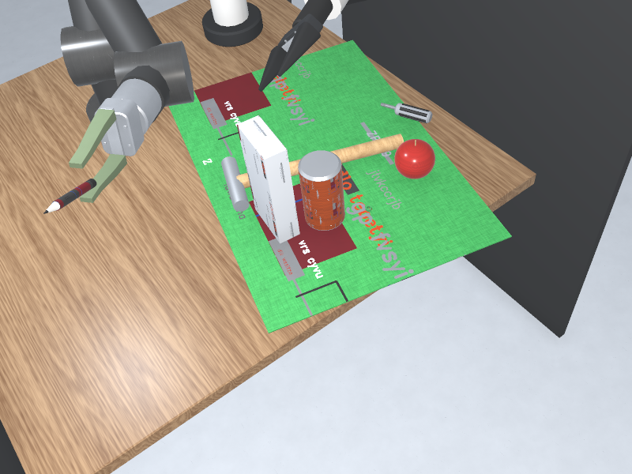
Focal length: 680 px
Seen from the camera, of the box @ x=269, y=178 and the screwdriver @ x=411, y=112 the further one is the screwdriver.
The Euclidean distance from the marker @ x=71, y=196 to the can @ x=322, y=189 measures 1 foot.
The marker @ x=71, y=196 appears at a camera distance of 3 feet.
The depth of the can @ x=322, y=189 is 3 feet.
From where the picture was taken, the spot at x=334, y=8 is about 4 feet away.
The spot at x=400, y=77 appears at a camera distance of 6 feet.
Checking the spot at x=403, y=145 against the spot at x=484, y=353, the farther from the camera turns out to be the spot at x=484, y=353.
